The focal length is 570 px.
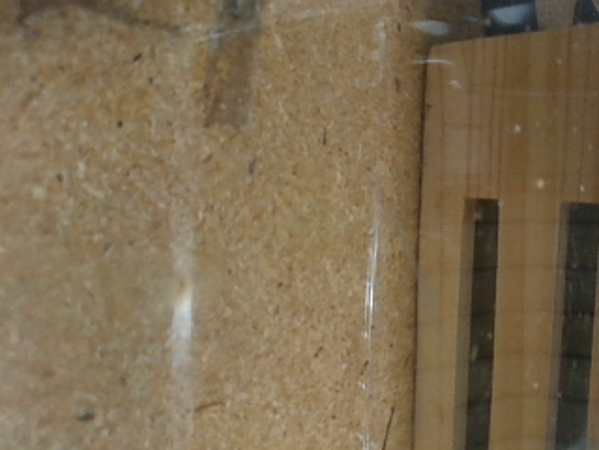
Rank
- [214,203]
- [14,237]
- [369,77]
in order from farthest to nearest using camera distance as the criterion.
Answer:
[369,77], [214,203], [14,237]

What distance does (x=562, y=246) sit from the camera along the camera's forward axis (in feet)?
0.49

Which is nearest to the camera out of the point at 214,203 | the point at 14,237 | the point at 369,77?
the point at 14,237

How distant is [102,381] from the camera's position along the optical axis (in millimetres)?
97

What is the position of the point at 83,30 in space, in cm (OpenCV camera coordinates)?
(-3.5, -3.0, 9.0)

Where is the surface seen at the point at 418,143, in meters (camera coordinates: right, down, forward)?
(0.032, -0.023, 0.167)

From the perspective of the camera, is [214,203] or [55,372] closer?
[55,372]

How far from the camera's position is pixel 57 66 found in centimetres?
8.7

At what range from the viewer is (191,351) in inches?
4.37

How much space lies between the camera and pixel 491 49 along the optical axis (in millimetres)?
158

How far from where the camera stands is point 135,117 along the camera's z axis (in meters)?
0.10

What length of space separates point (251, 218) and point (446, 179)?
0.228ft

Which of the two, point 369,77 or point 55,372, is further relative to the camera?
point 369,77

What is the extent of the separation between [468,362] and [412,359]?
1.7 cm

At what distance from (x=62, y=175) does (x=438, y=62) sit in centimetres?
11.4

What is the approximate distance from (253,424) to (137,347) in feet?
0.12

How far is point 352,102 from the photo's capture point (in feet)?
0.47

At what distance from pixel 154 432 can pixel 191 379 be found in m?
0.01

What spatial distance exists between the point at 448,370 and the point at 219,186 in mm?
95

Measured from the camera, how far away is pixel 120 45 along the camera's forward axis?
0.311ft

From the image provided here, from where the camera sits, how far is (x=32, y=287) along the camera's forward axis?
0.286ft

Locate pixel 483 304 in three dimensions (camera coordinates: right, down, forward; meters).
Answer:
(0.050, 0.023, 0.163)

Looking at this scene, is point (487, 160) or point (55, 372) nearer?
point (55, 372)
